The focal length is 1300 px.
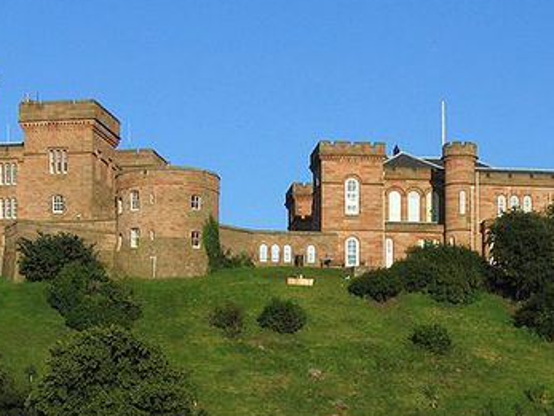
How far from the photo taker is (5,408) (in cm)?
5790

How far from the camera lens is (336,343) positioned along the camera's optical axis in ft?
241

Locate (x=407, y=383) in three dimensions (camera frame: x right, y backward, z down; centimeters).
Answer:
(692, -6828, 929)

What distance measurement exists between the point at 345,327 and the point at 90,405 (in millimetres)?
31508

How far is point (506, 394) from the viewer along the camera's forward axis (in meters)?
67.0

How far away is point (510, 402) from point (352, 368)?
901cm

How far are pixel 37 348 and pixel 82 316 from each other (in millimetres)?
4693

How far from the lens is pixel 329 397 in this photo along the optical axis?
66.0 metres

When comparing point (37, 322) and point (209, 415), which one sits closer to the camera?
point (209, 415)

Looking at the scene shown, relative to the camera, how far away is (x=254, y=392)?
66.1 m

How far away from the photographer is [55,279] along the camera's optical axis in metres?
80.3

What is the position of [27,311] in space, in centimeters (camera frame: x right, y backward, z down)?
(-1458, -7668, 610)

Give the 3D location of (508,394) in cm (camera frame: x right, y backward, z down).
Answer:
(1207, -6704, 974)

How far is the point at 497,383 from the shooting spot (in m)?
68.7

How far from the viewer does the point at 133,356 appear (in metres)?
49.9

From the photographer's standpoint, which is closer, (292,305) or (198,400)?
(198,400)

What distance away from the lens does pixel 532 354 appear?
243 feet

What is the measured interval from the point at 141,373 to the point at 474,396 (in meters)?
23.7

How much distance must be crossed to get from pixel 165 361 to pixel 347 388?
63.4 feet

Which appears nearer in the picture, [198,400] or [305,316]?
[198,400]

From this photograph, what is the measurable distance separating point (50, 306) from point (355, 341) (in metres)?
18.5
